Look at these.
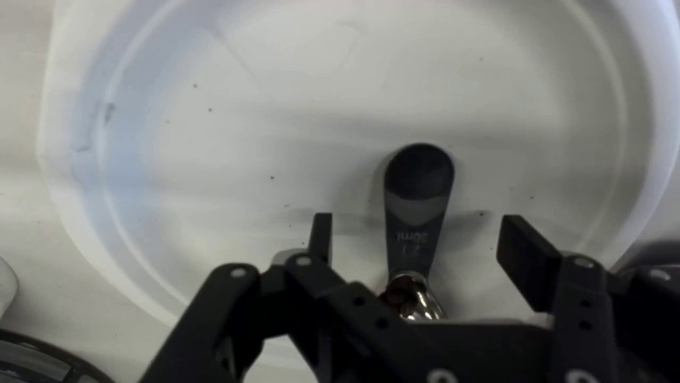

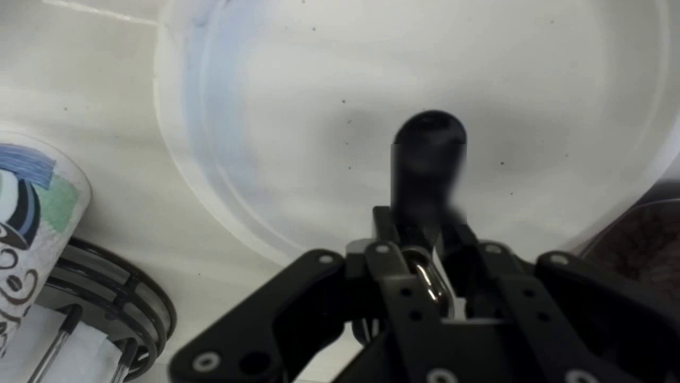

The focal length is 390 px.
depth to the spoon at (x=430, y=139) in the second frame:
6.1 inches
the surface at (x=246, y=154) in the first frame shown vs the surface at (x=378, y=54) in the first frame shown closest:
The surface at (x=378, y=54) in the first frame shown
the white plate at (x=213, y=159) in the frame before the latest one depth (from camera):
6.1 inches
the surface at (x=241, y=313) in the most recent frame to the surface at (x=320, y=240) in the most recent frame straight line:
5.5 inches
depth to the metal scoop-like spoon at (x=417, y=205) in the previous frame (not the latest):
6.4 inches
